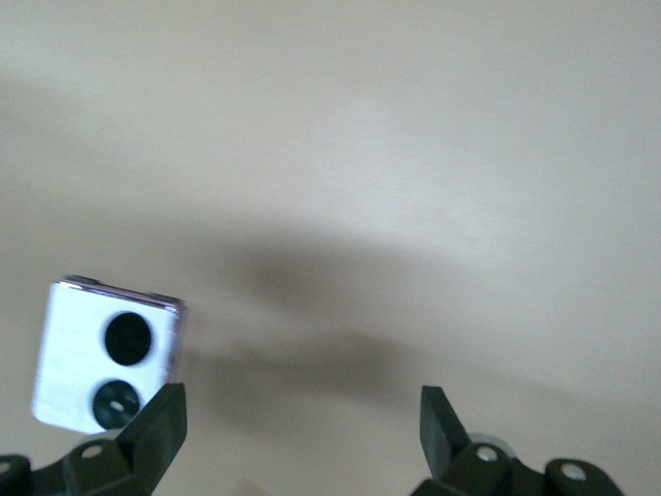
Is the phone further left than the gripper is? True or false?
true

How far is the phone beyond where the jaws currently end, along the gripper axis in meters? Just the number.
0.064

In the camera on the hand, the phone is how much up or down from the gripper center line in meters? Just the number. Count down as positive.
-0.002

